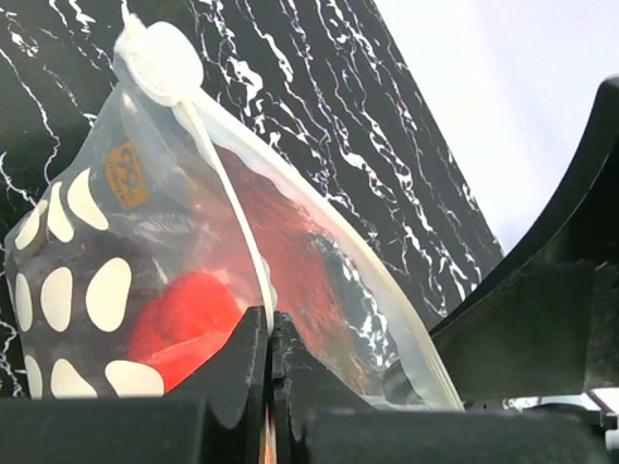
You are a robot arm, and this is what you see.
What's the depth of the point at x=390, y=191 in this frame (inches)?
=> The camera is 21.7 in from the point at x=390, y=191.
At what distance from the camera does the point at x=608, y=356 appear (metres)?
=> 0.162 m or so.
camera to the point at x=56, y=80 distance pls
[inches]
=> 13.7 in, roughly.
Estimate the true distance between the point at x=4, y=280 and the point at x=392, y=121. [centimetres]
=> 44.4 cm
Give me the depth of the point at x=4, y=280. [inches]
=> It's about 11.4 in away.
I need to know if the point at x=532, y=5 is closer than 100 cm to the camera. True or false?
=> true
